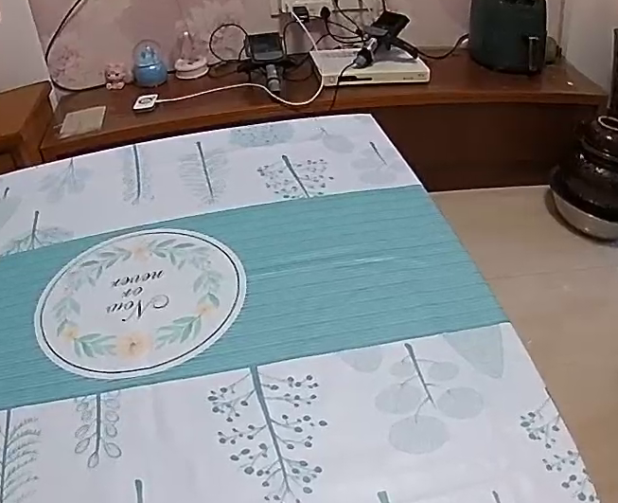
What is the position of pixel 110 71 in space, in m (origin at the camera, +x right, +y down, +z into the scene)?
(-0.660, -0.648, 1.878)

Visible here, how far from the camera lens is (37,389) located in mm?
443

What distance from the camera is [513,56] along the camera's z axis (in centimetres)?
186.5

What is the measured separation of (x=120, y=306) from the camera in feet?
1.721

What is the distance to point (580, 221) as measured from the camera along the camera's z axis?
176.5 centimetres

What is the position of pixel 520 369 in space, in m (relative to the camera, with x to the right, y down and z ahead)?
(0.181, 0.093, 0.463)

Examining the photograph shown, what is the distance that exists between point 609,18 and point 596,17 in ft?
0.200

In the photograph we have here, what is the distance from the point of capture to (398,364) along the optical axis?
18.39 inches

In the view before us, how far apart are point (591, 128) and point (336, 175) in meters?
1.409

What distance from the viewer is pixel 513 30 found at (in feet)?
5.992

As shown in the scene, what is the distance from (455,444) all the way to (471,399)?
0.047 meters

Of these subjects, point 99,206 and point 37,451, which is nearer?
point 37,451

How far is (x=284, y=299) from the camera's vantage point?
20.76 inches

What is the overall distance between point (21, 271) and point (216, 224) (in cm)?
21.9

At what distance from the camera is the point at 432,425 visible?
41.8 centimetres

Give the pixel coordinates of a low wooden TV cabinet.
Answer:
[293,109]

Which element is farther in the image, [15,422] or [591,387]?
[591,387]

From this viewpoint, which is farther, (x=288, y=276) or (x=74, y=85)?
(x=74, y=85)
